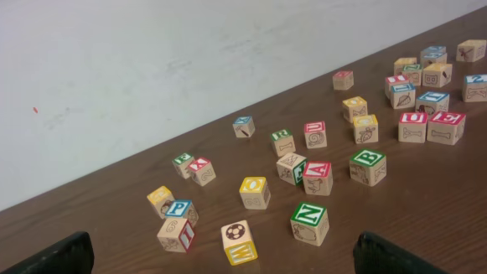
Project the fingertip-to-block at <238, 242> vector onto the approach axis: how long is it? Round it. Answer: Still 0.14 m.
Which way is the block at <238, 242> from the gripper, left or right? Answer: I'd say right.
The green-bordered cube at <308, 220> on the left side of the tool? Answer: no
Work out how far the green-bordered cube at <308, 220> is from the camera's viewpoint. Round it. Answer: That's 0.27 m.
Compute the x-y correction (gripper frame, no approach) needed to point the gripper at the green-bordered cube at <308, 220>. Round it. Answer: It's 0.09 m to the right and 0.11 m down.
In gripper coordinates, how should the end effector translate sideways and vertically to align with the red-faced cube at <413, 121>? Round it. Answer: The in-plane displacement from the gripper axis to the red-faced cube at <413, 121> amounts to 0.25 m to the right and 0.05 m down.
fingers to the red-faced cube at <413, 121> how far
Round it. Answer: About 0.37 m from the red-faced cube at <413, 121>.
